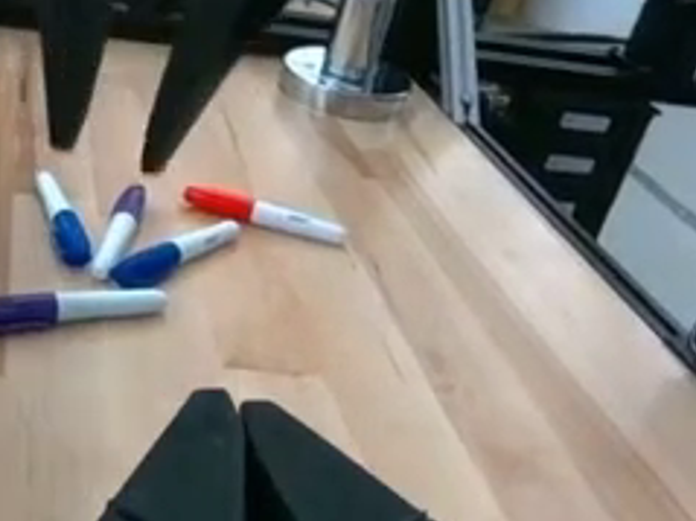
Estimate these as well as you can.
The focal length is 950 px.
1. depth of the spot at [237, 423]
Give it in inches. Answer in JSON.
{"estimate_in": 3.8}
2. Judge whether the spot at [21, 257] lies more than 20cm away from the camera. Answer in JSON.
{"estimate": true}
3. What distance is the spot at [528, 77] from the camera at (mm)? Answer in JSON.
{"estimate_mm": 963}
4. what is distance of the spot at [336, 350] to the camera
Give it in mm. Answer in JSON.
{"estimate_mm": 455}
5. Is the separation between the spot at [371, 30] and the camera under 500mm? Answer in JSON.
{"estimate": false}
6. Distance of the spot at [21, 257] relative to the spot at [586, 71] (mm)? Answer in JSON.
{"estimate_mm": 683}
